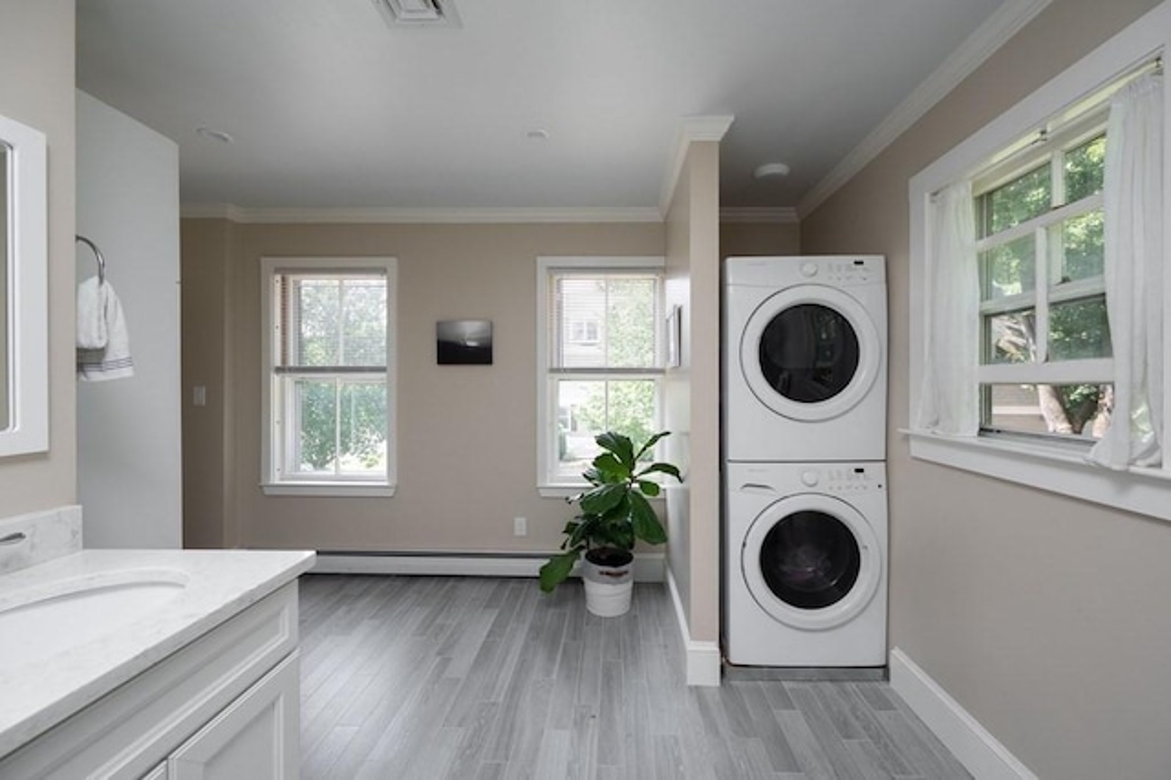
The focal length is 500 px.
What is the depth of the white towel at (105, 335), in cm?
138.2
